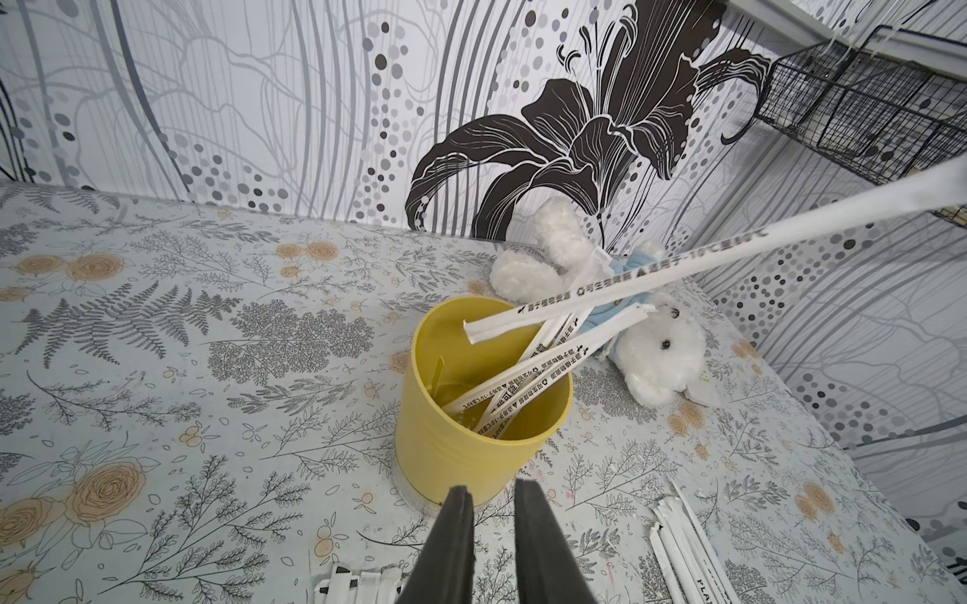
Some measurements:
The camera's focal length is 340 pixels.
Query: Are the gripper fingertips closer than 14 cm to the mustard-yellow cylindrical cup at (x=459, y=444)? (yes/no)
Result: Yes.
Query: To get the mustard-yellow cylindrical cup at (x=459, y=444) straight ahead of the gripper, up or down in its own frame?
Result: Down.
